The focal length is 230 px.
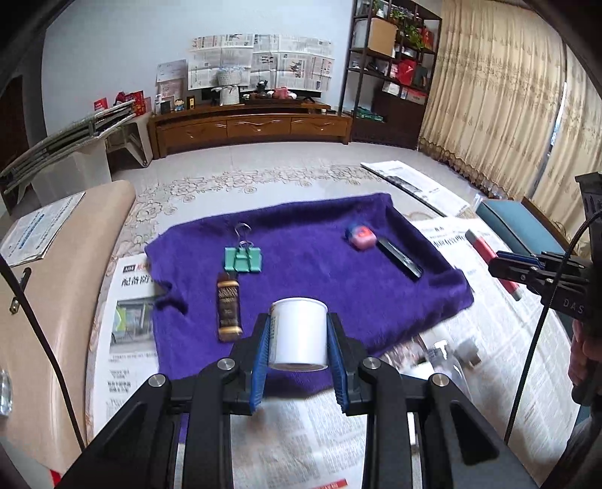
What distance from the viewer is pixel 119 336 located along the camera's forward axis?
0.618 ft

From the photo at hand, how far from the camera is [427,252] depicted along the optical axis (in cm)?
28.8

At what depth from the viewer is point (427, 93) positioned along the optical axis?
1.847 metres

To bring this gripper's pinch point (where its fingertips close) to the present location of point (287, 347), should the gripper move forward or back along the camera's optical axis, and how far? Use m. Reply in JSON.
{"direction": "back", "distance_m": 0.034}

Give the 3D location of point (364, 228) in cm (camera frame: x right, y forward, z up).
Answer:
(9.4, 31.2, 4.6)

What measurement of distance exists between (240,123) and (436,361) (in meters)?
2.032

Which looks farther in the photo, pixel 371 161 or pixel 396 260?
pixel 371 161

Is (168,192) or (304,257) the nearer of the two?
(304,257)

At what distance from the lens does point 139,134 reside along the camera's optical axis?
1.297 m

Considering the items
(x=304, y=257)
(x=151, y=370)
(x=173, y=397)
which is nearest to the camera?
(x=173, y=397)

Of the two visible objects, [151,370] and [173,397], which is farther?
[151,370]

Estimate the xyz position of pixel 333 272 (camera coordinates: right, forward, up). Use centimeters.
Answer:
(4.4, 27.6, -1.3)

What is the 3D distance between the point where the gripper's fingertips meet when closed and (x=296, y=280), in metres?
0.134

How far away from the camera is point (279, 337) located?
100 millimetres

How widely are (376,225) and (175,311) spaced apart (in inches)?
12.02

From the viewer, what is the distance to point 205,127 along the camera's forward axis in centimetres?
157.6

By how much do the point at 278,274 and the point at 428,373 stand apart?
192 millimetres

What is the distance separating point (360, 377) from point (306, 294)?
0.589ft

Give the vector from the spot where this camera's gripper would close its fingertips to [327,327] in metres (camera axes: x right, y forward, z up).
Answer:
(0.015, -0.024, 0.003)

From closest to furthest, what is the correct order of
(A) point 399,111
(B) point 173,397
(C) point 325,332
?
1. (B) point 173,397
2. (C) point 325,332
3. (A) point 399,111

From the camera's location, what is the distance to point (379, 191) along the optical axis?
1.514 ft

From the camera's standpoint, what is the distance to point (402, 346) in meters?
0.216

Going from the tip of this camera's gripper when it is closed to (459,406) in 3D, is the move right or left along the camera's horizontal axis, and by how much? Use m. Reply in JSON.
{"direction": "right", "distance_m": 0.049}

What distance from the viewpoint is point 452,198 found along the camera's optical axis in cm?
50.6

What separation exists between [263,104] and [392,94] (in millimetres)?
1416

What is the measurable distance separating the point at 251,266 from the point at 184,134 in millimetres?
1885

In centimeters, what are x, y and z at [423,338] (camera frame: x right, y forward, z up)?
(14.2, 22.3, -8.6)
